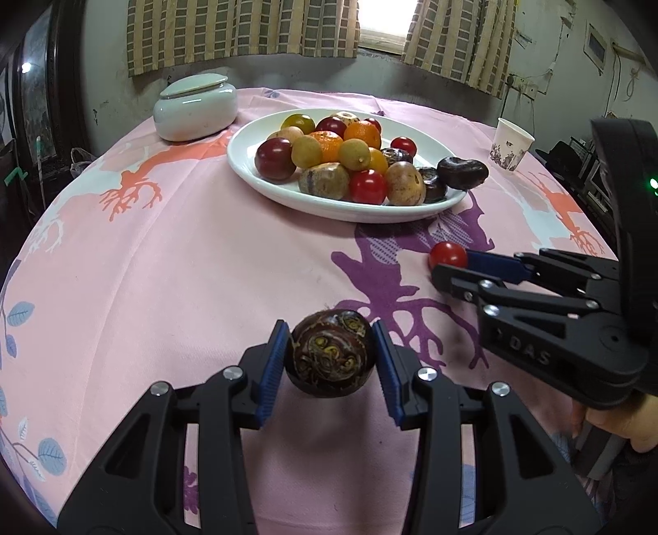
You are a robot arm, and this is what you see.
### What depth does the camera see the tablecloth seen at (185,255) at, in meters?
0.161 meters

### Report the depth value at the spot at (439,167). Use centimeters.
20.4 centimeters

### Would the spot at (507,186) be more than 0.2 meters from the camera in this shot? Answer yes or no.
Yes

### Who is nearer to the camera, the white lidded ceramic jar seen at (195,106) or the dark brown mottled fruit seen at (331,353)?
The dark brown mottled fruit

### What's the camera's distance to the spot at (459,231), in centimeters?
21.3 centimeters

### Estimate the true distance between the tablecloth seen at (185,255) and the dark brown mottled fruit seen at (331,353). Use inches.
5.0 inches

